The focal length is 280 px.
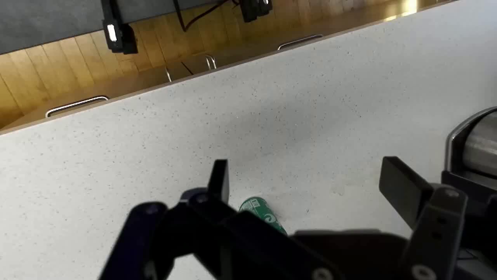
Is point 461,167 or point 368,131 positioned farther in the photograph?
point 461,167

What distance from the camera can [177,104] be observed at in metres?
0.425

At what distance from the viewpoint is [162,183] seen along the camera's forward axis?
1.497 feet

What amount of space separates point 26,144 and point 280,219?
42.6cm

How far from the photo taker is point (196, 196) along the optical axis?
0.115 meters

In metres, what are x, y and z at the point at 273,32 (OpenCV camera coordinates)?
(0.111, -0.514, 1.399)

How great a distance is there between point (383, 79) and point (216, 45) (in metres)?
0.972

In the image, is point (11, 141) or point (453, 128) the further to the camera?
point (453, 128)

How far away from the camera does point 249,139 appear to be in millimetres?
478

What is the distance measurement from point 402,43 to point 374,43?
6.1cm

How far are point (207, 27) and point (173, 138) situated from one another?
3.300 feet

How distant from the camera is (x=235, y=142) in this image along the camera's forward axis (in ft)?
1.548

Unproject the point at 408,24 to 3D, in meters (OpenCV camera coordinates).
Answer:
(0.279, -0.199, 0.502)

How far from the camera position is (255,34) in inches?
54.22

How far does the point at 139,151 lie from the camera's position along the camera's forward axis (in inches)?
16.90

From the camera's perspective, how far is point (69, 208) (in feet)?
1.392

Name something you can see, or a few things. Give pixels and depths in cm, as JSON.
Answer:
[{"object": "can", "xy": [259, 208], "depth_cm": 47.8}]

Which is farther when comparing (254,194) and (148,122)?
(254,194)
